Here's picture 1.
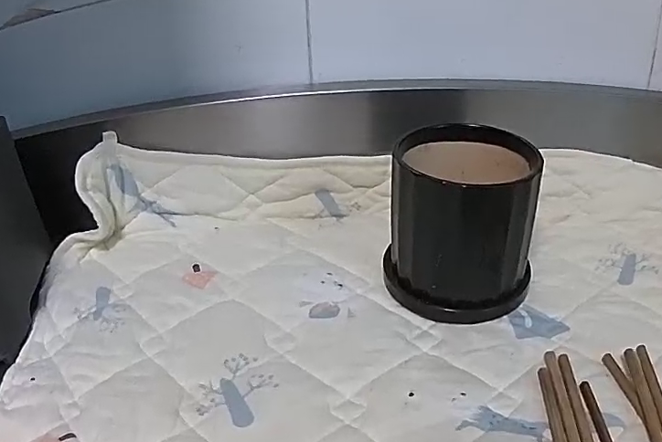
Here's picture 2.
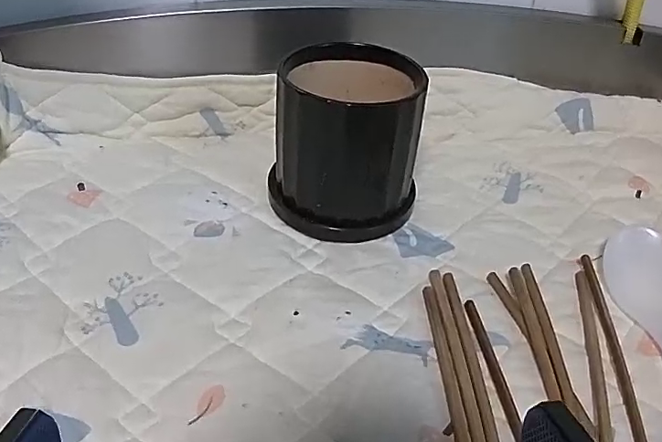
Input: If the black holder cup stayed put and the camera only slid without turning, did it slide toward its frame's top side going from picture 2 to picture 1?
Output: yes
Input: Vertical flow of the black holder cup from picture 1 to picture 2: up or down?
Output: up
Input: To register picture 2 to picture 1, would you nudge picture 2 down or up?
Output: down
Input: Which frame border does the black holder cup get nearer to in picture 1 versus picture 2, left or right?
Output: right
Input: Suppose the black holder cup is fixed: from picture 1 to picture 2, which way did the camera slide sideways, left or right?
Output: right
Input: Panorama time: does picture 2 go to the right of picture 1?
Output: yes
